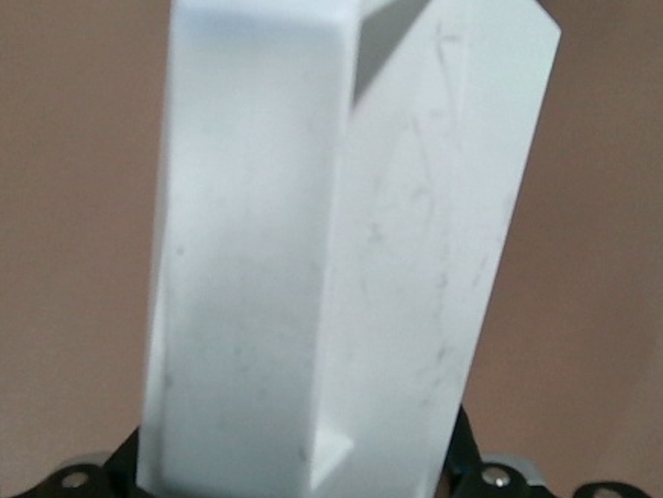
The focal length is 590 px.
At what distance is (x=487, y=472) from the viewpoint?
4.63 inches

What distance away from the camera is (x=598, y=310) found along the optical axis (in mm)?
532

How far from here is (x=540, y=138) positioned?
1.694ft

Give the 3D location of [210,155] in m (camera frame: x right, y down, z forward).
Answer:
(-0.016, -0.013, 0.079)

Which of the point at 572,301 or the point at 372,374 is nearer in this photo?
the point at 372,374

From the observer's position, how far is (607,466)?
0.537m

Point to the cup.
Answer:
(342, 228)

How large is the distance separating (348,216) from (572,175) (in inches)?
19.13

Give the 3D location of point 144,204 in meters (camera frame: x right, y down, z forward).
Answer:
(-0.144, -0.035, 0.457)

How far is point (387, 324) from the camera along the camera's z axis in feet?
0.345

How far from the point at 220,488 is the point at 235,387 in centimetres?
2.0

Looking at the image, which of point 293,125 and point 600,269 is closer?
point 293,125

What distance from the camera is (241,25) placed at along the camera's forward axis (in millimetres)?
72

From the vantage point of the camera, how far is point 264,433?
3.71 inches

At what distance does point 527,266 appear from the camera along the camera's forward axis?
1.698 ft

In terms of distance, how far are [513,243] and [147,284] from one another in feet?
1.012

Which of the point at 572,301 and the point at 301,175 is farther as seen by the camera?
the point at 572,301

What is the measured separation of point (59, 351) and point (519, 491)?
415mm
